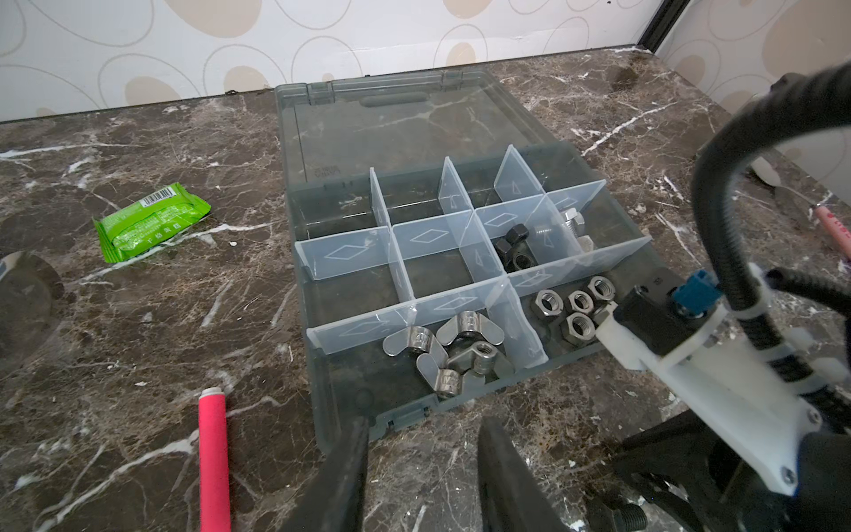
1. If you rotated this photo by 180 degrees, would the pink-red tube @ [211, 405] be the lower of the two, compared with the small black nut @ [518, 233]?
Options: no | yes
no
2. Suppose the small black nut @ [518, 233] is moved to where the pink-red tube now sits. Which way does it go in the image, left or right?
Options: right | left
left
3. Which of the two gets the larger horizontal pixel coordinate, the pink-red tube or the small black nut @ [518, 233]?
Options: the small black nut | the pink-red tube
the small black nut
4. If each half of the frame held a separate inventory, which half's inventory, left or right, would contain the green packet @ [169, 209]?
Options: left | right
left
